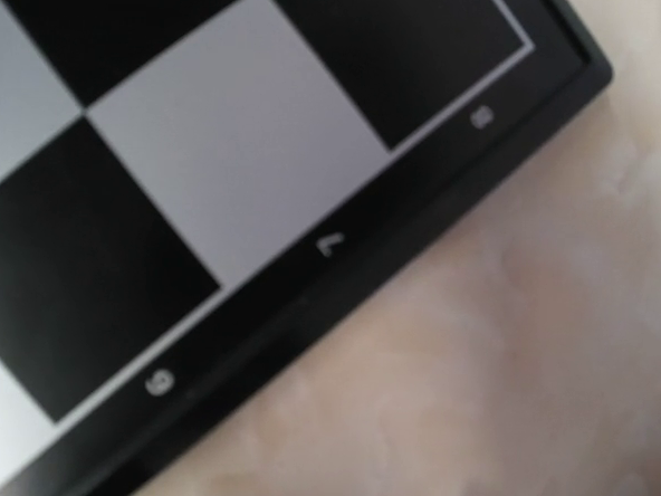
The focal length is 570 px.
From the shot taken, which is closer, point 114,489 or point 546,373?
point 114,489

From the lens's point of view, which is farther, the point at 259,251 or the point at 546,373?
the point at 546,373

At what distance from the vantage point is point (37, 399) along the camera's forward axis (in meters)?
0.071

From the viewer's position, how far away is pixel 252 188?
0.078m

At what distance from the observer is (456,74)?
0.281ft

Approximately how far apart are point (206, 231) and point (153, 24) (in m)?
0.030

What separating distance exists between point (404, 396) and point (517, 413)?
25mm

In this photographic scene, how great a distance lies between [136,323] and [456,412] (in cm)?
6.2

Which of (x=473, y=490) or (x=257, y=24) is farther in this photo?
(x=473, y=490)

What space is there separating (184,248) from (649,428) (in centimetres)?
10.8

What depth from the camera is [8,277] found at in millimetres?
70

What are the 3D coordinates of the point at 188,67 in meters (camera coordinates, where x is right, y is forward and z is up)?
(-0.020, 0.076, 0.025)

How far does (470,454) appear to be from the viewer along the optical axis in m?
0.105

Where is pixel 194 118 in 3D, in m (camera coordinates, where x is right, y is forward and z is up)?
(-0.019, 0.076, 0.018)

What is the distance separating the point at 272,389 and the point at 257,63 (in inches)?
2.11

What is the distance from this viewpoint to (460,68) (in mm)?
86

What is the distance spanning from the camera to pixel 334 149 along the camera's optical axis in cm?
8.1

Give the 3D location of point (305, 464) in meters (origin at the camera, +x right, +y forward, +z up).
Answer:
(-0.004, 0.098, -0.038)

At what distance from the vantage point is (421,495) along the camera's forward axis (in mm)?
103

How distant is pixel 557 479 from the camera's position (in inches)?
4.34
